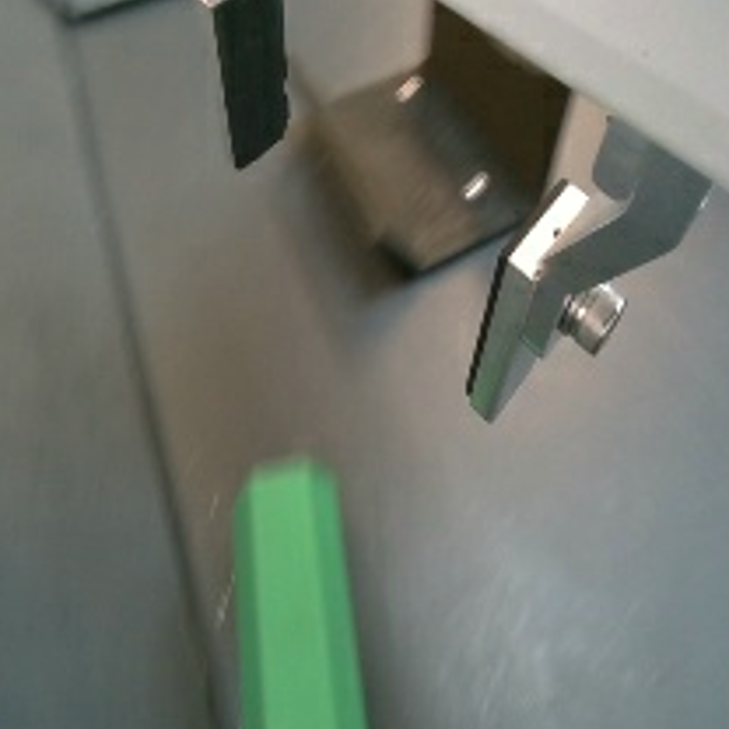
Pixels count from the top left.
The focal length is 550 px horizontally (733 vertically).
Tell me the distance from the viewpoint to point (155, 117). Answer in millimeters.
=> It's 347 millimeters away.
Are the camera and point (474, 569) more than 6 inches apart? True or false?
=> True.
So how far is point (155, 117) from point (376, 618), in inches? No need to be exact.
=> Somewhere around 11 inches.
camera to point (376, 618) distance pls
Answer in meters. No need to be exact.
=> 0.22 meters.
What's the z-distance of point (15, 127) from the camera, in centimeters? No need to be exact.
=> 29 centimeters from the camera.
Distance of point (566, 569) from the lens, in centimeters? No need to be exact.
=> Looks like 23 centimeters.
